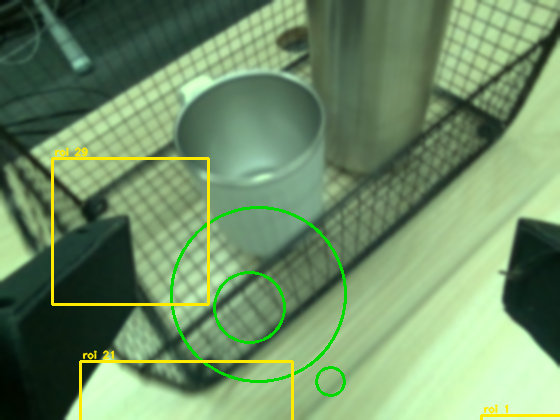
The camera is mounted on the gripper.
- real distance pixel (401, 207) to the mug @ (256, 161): 4.7 inches.
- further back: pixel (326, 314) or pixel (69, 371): Pixel (326, 314).
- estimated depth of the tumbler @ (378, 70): 8.9 inches.
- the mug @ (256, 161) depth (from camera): 11.3 inches.
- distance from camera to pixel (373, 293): 10.5 inches.
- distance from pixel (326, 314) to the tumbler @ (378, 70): 6.4 inches.
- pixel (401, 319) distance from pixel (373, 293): 1.0 inches.
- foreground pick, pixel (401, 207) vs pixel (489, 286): Pixel (489, 286).
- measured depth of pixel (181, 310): 11.0 inches.
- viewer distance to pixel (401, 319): 10.0 inches.
